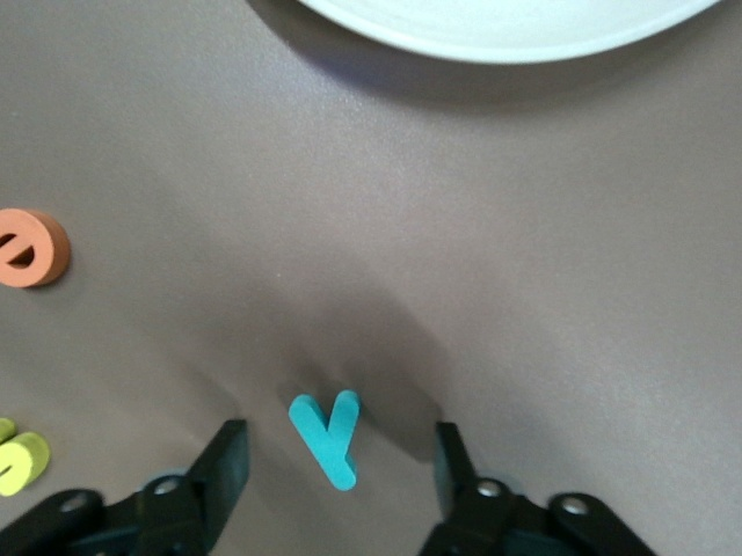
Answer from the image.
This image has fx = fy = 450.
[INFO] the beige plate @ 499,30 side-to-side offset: right: 44 mm
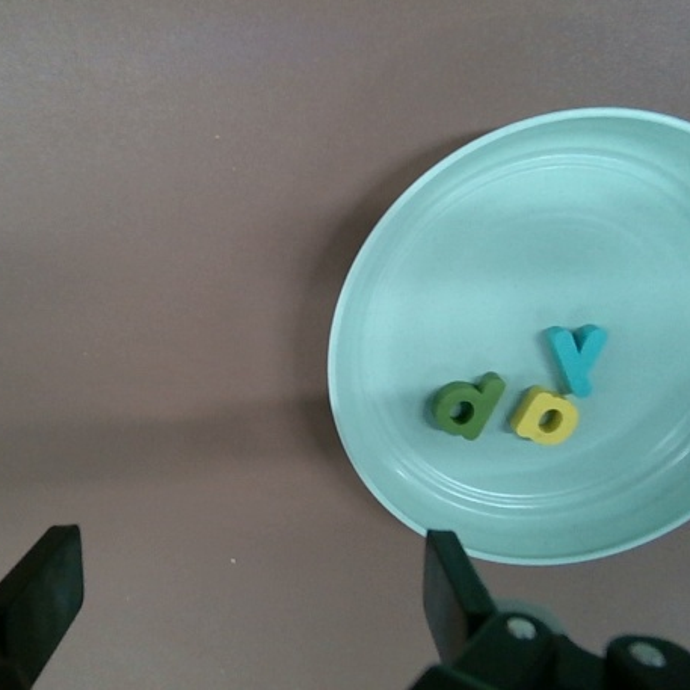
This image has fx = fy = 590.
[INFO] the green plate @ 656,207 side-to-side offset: right: 160 mm
